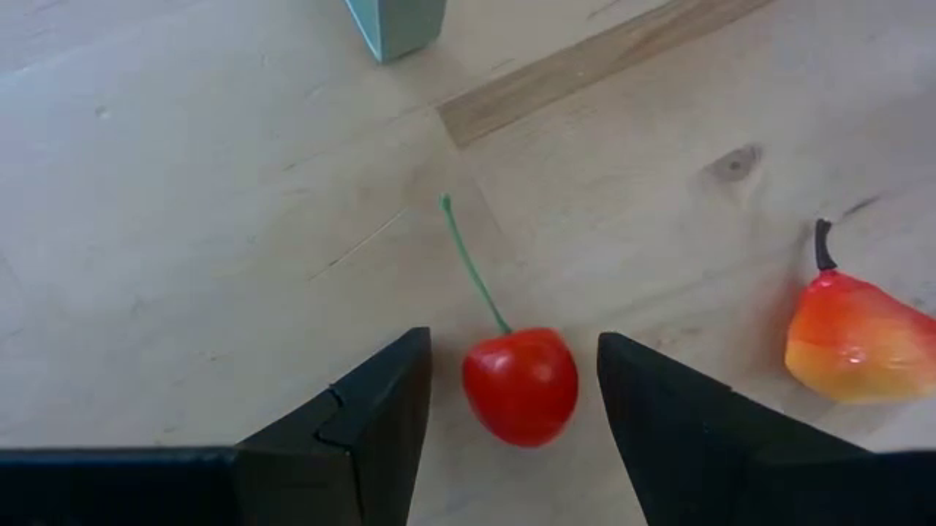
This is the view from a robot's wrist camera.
**For alignment with the little orange-red pear at pixel x=859, y=339, how should the TCP move sideways and vertically in the tool frame (mm)? Leave out the unit. Positive means right and up.**
77, 4

**From fingertips to the small red cherry at pixel x=521, y=383, what's the distance (mm)? Leave out the unit.**
16

